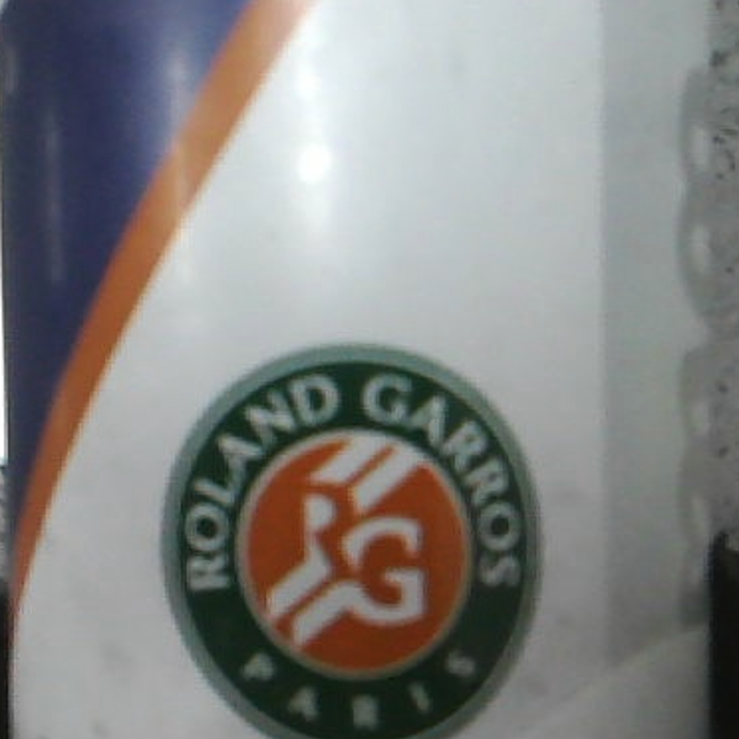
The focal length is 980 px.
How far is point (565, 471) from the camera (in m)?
0.077
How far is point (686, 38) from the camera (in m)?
0.082
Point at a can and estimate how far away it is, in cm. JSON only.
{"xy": [350, 320], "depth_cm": 7.3}
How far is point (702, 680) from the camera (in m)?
0.089
